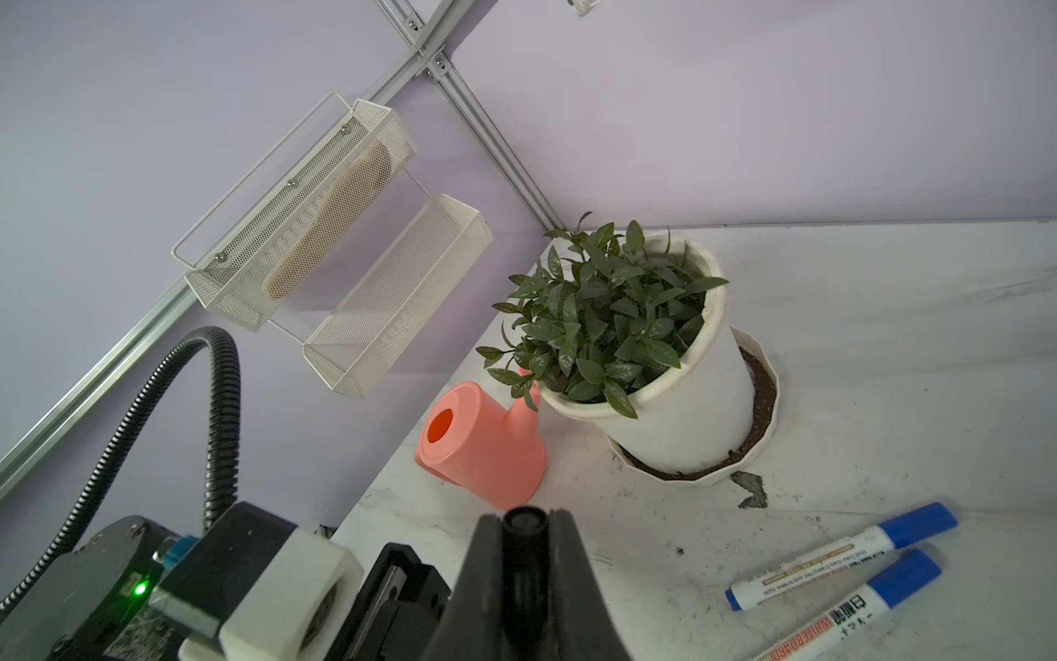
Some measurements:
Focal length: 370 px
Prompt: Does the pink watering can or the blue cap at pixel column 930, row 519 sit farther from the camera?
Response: The pink watering can.

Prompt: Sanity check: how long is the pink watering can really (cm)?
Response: 14.5 centimetres.

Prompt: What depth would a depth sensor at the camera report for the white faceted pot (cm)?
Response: 26.3 centimetres.

